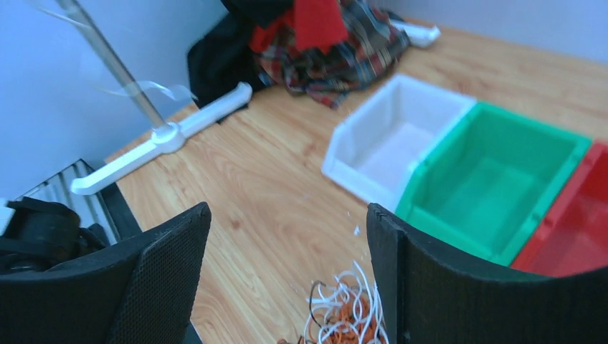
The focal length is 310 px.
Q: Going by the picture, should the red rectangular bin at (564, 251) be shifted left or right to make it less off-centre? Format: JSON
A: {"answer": "left"}
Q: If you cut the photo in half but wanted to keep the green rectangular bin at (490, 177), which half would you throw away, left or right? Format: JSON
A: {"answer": "left"}
